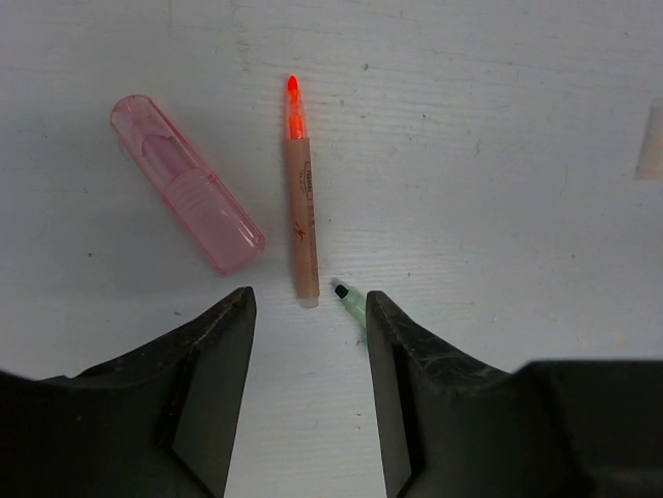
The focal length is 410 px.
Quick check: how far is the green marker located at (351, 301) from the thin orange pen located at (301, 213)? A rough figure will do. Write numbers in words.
fifty-two millimetres
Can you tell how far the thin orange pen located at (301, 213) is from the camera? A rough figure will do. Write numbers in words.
one hundred eighty-nine millimetres
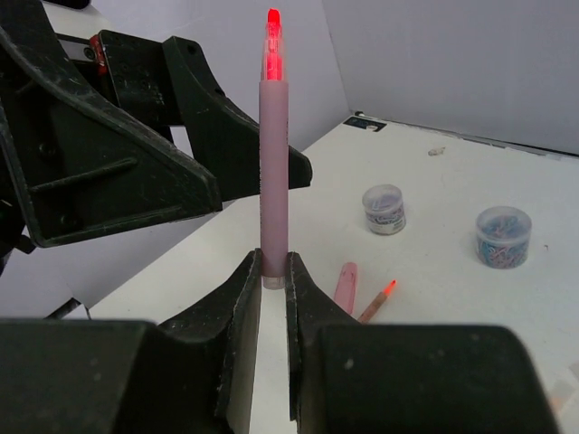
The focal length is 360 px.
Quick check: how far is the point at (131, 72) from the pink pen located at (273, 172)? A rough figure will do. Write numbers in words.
one hundred nine millimetres
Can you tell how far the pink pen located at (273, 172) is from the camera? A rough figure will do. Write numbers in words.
one hundred thirty-five millimetres
